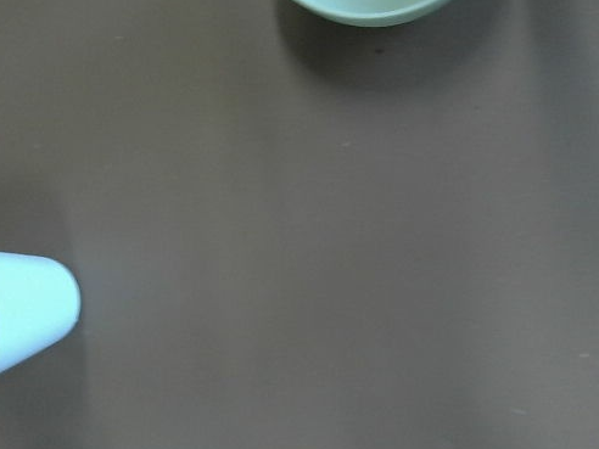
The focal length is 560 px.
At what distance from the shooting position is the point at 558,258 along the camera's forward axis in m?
0.300

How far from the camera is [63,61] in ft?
1.222

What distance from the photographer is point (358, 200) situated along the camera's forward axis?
0.326m

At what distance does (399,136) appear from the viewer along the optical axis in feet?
1.051

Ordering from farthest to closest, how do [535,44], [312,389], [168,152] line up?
[168,152]
[312,389]
[535,44]

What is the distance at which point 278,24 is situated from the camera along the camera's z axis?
33.8 centimetres

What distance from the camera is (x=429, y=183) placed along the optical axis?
31.6cm

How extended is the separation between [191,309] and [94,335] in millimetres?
69

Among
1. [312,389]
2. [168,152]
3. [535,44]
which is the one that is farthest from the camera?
[168,152]

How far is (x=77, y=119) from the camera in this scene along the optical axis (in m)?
0.370

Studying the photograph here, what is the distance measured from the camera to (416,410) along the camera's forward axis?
1.040ft

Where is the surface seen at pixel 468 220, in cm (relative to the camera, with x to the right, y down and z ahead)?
(9.4, -0.2, 31.1)

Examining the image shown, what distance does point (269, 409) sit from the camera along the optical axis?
337 millimetres

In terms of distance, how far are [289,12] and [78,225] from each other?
0.190 m

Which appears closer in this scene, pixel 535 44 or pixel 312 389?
pixel 535 44

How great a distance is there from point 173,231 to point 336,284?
10.7 cm

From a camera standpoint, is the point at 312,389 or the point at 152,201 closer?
the point at 312,389

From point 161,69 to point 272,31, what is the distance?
7.5cm

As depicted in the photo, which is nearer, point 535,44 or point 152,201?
point 535,44

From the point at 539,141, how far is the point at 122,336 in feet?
0.903

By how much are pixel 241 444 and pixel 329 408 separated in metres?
0.059

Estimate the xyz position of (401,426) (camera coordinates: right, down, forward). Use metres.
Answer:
(0.057, 0.114, 0.319)

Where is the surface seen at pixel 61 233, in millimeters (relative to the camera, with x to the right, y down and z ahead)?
(-155, 5, 372)
